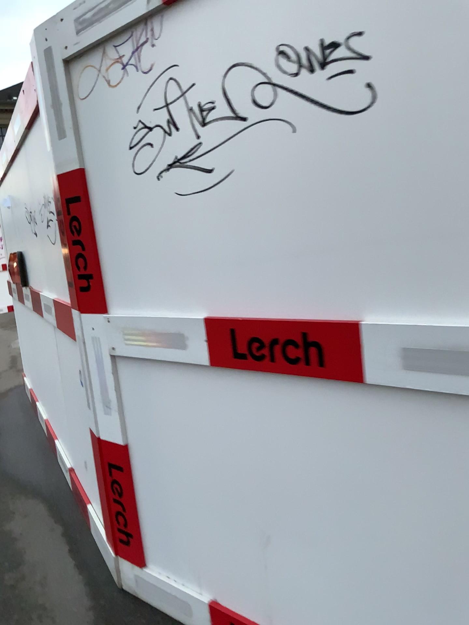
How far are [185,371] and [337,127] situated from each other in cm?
87

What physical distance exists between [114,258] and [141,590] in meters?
1.29

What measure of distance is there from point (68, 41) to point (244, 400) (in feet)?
4.19

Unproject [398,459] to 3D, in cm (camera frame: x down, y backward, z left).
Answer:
(36, -122, -39)

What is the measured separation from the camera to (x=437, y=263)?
1.06 meters

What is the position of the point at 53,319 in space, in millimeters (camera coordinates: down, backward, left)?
(69, -2516, 872)

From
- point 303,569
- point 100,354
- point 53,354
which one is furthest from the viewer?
point 53,354

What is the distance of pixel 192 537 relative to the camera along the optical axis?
5.82ft

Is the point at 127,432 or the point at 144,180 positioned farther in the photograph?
the point at 127,432

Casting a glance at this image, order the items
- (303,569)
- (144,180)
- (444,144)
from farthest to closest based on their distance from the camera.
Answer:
(144,180)
(303,569)
(444,144)

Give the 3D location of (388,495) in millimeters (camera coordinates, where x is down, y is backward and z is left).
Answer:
(458, -1248, -373)

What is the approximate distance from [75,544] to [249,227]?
1921 millimetres

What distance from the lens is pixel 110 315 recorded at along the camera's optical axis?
71.5 inches

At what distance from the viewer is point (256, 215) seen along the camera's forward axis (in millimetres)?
1344

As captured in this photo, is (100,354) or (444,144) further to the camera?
(100,354)

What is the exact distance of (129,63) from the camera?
5.08 feet

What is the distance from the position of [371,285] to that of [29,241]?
3.08 meters

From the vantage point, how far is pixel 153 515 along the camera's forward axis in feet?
6.22

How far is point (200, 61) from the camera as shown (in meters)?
1.37

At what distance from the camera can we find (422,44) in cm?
100

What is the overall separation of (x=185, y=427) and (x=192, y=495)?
242 mm

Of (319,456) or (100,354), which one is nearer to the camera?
(319,456)

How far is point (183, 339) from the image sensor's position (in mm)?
1602
